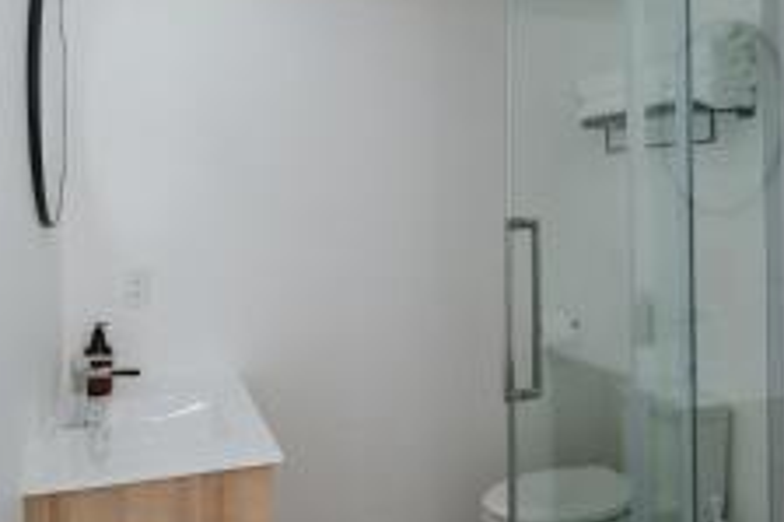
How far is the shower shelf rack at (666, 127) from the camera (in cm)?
146.6
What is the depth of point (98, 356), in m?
2.439
